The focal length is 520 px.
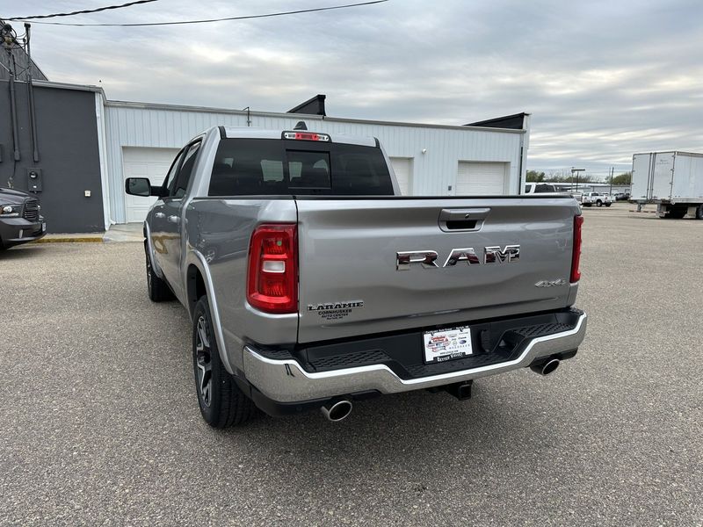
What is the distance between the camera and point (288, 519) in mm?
2385

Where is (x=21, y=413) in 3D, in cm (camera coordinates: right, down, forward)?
(-215, 97, 339)

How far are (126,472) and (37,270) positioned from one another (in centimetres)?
741

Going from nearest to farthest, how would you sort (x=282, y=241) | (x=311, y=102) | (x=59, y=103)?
1. (x=282, y=241)
2. (x=59, y=103)
3. (x=311, y=102)

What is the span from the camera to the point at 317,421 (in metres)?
3.38

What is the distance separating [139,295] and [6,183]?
950cm

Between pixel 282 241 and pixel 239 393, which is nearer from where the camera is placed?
pixel 282 241

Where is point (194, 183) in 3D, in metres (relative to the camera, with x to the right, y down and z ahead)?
(-1.17, -0.60, 3.89)

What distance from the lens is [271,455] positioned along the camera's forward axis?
294 centimetres

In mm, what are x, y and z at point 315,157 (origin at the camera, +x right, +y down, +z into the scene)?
(-305, -908, 4473)

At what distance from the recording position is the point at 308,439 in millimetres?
3133

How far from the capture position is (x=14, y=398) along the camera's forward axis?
363 centimetres

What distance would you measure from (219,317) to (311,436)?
3.17ft

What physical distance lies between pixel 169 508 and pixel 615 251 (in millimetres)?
12543

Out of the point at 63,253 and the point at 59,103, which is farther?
the point at 59,103

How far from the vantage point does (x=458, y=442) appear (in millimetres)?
3125

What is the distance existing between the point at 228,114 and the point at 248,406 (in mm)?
16072

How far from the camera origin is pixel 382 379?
243cm

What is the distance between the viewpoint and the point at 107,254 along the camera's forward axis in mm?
11031

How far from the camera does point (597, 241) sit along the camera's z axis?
15.0 m

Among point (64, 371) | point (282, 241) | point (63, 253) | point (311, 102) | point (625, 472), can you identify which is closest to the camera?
point (282, 241)

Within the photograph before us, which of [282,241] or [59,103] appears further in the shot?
[59,103]

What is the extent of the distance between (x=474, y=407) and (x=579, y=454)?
0.79 metres
